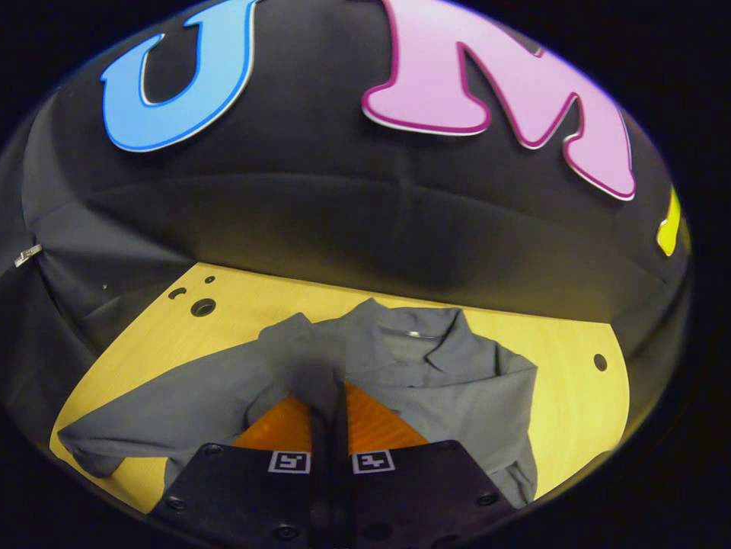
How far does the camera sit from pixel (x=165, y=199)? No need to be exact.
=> ~11 inches
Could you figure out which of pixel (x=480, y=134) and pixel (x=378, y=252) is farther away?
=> Pixel (x=378, y=252)
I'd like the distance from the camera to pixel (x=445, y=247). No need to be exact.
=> ~12 inches
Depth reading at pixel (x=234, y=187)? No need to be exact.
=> ~11 inches
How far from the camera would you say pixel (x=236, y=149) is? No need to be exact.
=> ~9 inches
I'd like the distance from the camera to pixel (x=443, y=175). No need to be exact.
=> ~9 inches
